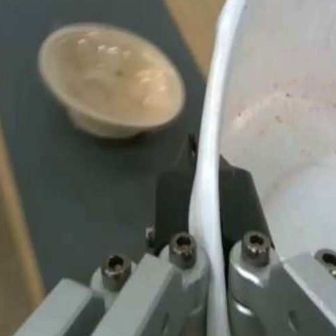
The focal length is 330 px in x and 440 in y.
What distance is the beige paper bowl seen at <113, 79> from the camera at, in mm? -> 529
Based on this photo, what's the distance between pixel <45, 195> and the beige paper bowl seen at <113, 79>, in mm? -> 177
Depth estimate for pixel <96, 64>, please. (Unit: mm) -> 511
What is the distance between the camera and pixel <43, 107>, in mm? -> 496
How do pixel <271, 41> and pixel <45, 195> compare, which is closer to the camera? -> pixel <271, 41>
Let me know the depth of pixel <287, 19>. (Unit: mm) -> 175
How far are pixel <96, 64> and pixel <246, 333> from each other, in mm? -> 464
